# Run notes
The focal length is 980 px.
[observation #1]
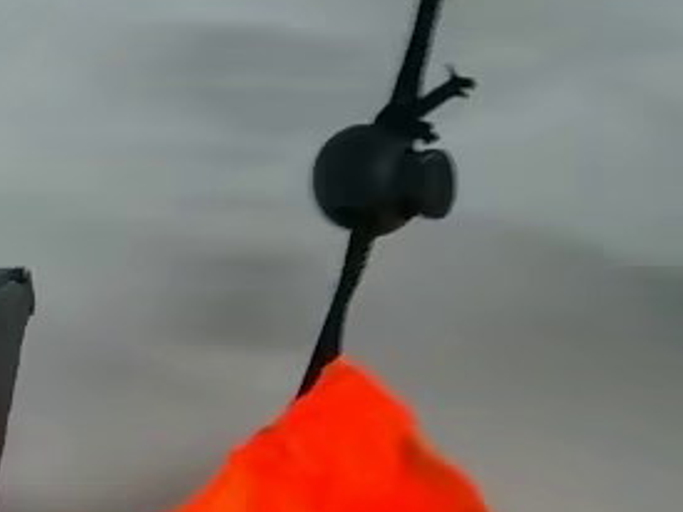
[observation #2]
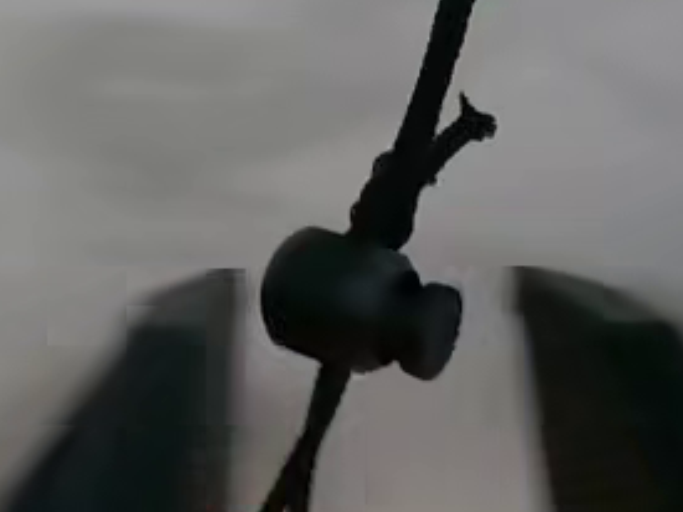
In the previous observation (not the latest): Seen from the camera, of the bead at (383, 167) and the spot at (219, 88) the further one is the spot at (219, 88).
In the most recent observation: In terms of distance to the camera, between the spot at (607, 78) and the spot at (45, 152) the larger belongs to the spot at (607, 78).
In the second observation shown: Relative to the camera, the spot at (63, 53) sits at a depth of 8.4 inches.
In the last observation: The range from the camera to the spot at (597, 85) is 9.2 inches.
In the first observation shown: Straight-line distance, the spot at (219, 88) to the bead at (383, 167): 4.7 inches.
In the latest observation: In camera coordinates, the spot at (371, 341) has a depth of 4.1 inches.
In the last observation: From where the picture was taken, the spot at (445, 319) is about 4.2 inches away.
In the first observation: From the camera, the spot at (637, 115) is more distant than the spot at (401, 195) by 4.5 inches.
